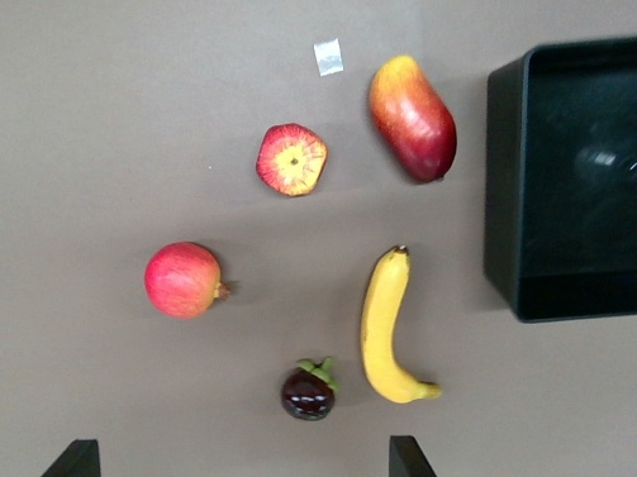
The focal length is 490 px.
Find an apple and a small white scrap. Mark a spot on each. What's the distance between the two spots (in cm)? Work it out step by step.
Apple: pixel (290, 161), depth ≈ 44.9 cm
Small white scrap: pixel (328, 57), depth ≈ 48.2 cm
Gap across the image ≈ 11.6 cm
Depth gap = 48.2 - 44.9 = 3.3 cm
Straight-line distance = √(gap across the image² + depth gap²) = √(11.6² + 3.3²) = 12.1 cm
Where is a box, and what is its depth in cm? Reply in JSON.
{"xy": [503, 176], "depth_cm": 46.4}
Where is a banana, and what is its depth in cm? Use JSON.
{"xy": [388, 327], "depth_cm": 52.4}
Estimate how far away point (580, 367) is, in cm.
57.1
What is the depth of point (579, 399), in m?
0.58
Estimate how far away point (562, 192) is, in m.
0.52
